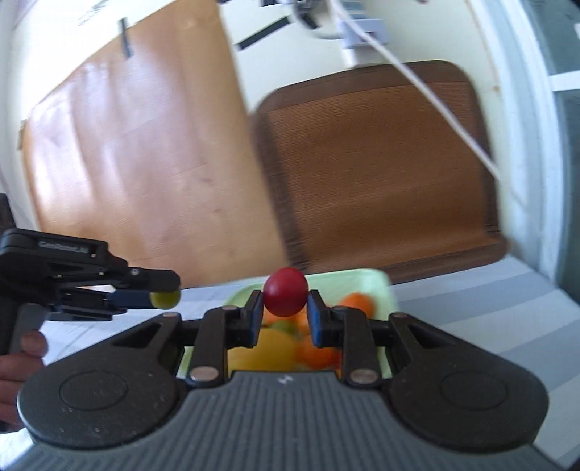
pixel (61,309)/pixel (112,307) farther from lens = pixel (112,307)
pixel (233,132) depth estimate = 0.417 metres
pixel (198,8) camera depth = 0.354 metres
